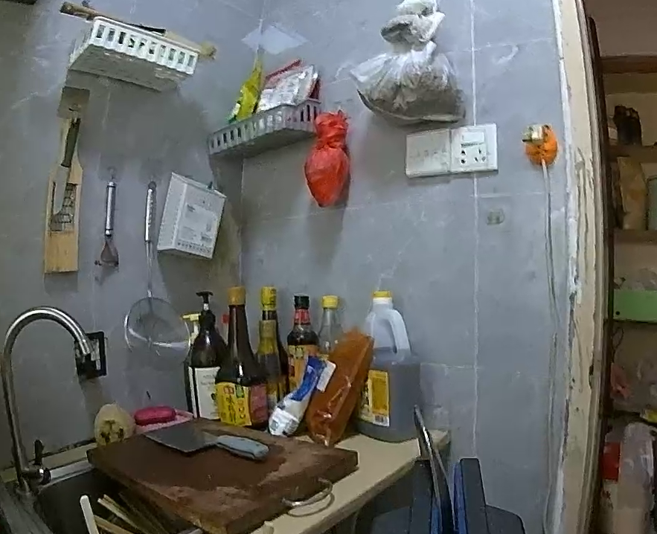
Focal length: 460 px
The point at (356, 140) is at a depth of 90.2 cm.
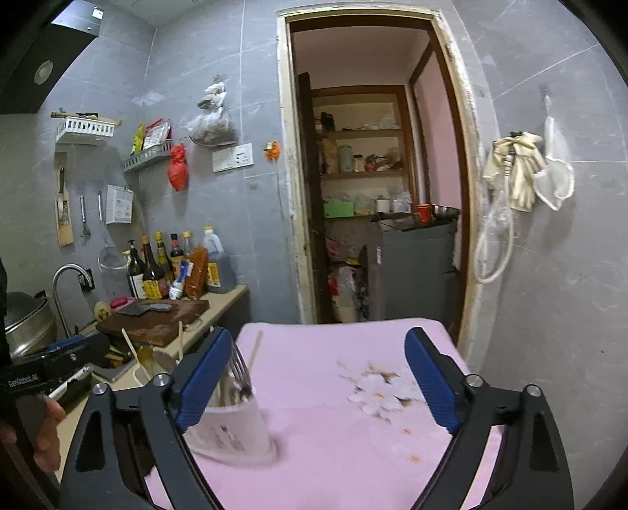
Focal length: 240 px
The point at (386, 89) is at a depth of 165.4 cm.
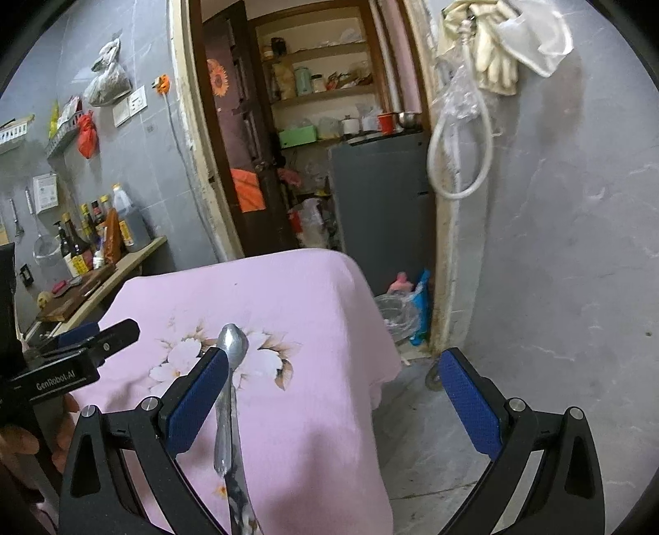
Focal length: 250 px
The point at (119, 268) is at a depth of 57.2 cm.
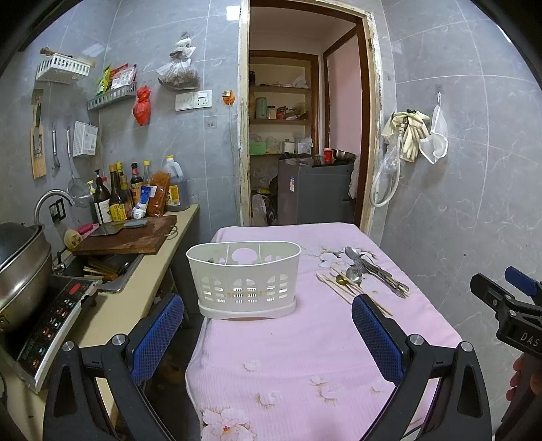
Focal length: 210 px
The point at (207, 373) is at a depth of 25.0 cm.
